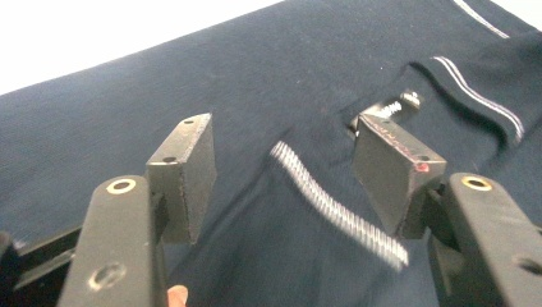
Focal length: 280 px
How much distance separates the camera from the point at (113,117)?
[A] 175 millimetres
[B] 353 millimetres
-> A
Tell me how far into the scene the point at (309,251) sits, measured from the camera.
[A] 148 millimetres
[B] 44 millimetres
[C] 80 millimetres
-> A
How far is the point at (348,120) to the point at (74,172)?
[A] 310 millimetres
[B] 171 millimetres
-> B
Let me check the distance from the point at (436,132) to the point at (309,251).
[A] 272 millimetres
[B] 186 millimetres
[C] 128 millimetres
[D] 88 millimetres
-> C
